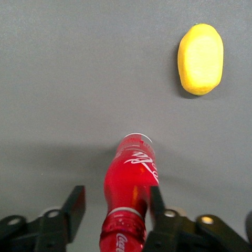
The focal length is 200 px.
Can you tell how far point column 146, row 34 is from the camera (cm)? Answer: 26.5 centimeters
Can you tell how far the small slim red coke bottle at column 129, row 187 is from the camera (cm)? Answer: 15.1 centimeters
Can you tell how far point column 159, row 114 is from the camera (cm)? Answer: 28.4 centimeters
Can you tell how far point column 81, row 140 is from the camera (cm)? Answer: 29.9 centimeters
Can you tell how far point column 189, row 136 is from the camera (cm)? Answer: 28.7 centimeters
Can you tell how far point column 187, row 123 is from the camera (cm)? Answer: 28.3 centimeters
